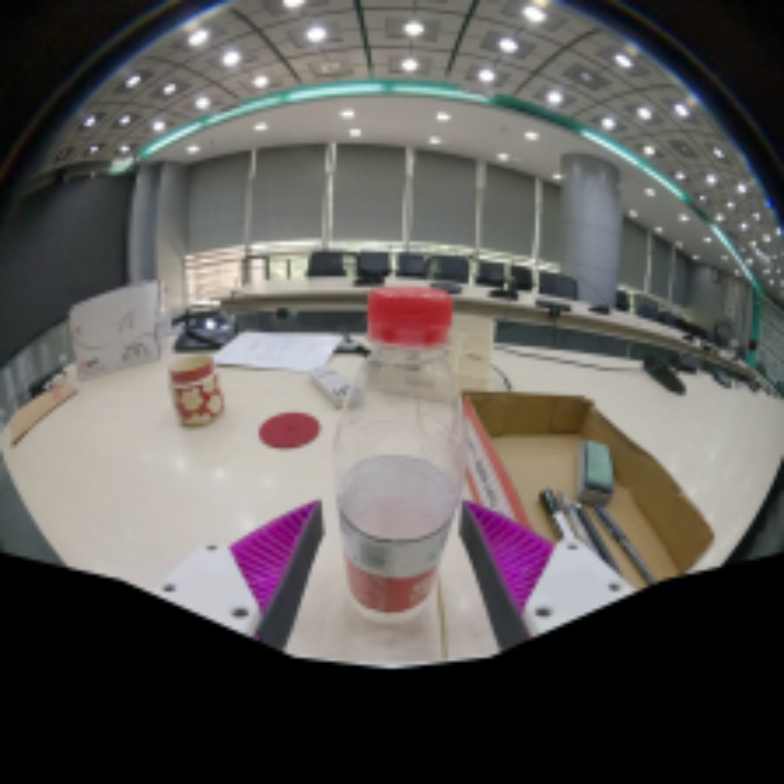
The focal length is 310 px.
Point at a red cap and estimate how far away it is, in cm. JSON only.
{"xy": [397, 316], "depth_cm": 10.2}
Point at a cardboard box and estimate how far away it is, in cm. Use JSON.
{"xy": [519, 446], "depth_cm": 40.7}
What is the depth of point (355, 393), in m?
0.122
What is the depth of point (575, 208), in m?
3.118
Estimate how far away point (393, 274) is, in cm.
472.9
